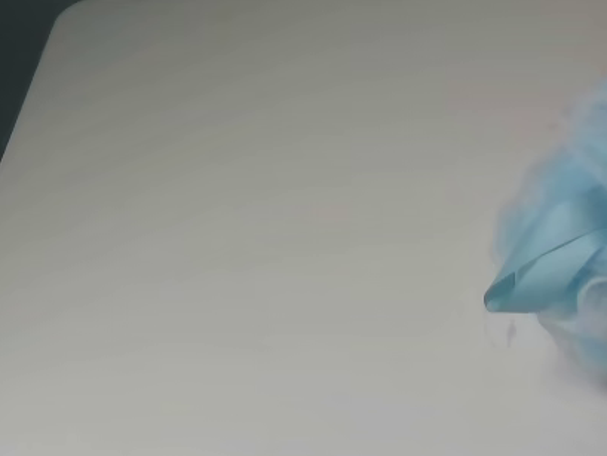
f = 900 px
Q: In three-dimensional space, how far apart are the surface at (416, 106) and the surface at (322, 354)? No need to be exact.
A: 19 cm.
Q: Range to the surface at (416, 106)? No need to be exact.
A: 57 cm.
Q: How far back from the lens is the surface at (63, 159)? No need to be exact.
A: 59 cm.
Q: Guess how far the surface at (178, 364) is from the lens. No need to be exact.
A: 47 cm.
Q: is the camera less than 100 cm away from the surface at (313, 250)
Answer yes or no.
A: Yes.
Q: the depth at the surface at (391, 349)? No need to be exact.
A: 45 cm.
